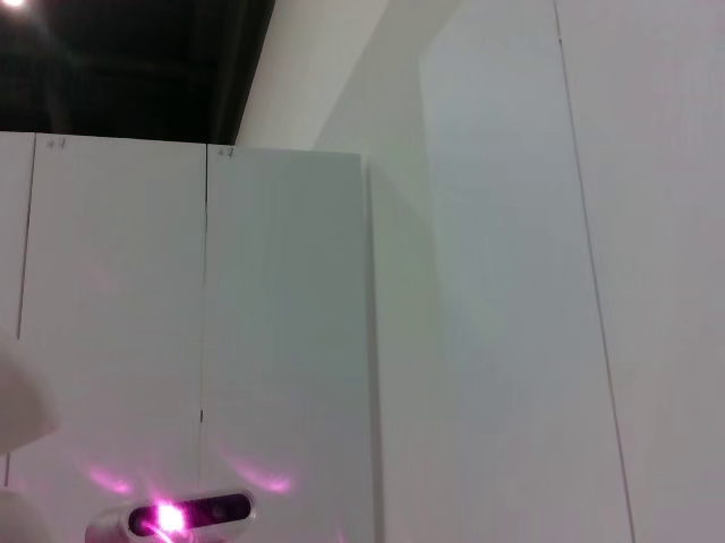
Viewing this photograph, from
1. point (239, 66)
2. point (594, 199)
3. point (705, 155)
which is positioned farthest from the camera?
point (239, 66)

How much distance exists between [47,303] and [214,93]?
243.0 cm

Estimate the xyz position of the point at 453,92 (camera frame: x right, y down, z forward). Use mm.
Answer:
(137, -299, 1129)

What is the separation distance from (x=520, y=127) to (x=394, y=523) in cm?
85.9

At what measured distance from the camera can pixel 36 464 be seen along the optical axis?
4.491 feet

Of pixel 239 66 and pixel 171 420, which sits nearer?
pixel 171 420

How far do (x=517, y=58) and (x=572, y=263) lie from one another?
316mm

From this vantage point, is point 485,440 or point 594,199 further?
point 485,440

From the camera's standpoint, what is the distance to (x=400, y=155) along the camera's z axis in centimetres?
143.5

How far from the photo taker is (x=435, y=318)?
124.6 cm

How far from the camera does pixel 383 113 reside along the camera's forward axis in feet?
5.03

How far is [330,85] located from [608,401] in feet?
4.59

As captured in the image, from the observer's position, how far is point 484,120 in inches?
40.69

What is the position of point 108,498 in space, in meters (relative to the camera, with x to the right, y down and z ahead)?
(-0.523, 0.448, 1.381)

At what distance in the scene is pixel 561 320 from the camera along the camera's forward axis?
33.55 inches

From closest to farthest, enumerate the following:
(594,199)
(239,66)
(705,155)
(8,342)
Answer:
(705,155) → (594,199) → (8,342) → (239,66)

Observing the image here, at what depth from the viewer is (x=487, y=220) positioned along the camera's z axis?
1.02 metres

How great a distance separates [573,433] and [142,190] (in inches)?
43.36

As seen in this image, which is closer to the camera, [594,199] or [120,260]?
[594,199]

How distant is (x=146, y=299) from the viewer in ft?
4.87

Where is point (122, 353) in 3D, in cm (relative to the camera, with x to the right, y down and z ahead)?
(-51.9, 16.7, 144.9)

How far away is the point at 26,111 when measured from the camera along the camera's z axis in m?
3.96

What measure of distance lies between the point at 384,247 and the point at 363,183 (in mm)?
212
